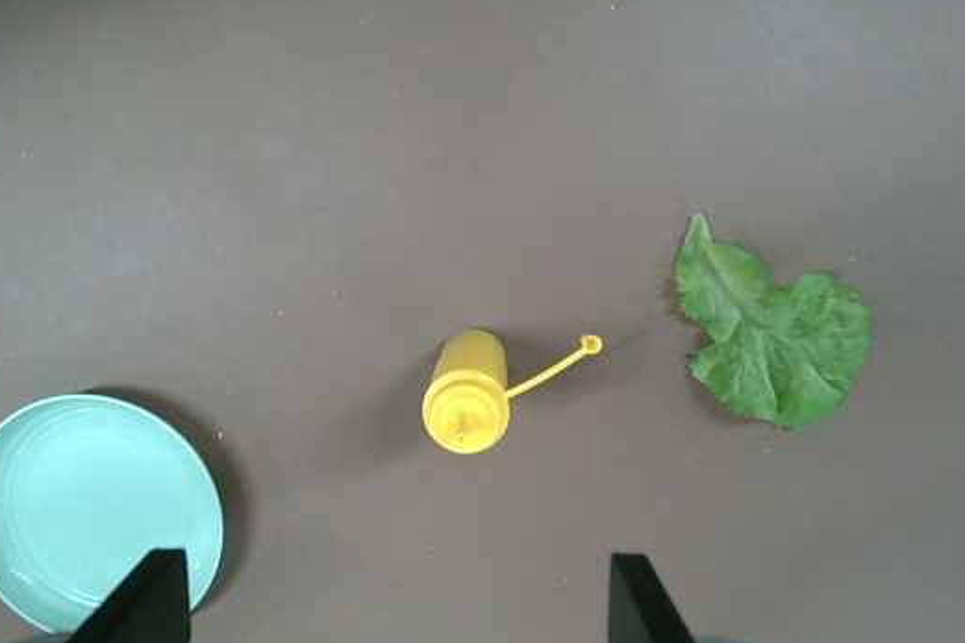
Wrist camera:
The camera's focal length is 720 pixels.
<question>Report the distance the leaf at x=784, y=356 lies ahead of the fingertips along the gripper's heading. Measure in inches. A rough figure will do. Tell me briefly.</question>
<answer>That'd be 13 in.</answer>
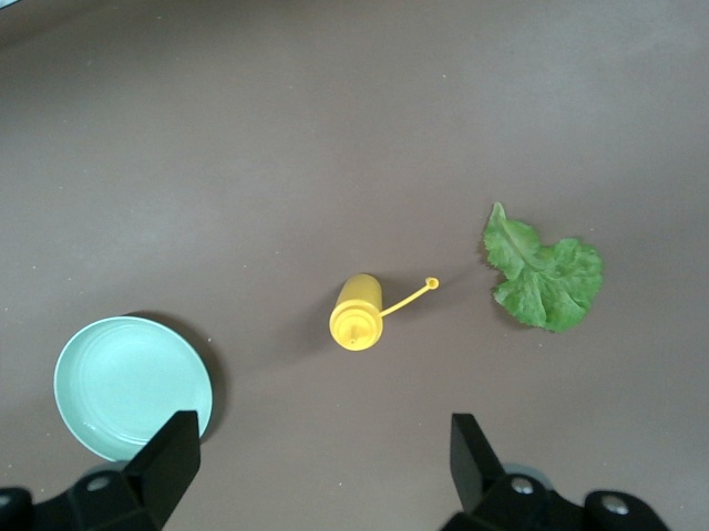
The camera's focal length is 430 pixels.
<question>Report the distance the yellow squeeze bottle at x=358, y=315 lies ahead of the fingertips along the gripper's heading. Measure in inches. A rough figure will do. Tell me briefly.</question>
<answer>That'd be 8 in.</answer>
